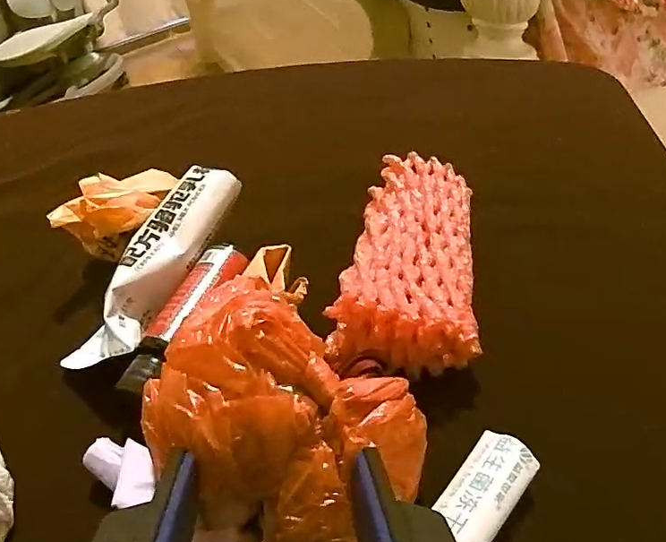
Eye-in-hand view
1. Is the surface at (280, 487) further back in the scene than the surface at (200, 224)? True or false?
false
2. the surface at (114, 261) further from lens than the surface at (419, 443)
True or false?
true
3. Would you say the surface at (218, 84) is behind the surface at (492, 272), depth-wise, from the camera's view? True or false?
true
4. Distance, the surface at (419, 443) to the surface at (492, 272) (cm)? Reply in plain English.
Straight line: 9.5 cm.
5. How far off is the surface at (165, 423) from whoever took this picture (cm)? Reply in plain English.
Estimated at 11.5 cm.
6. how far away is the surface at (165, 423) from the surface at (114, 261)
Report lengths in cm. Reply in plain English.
They're about 15.3 cm apart.
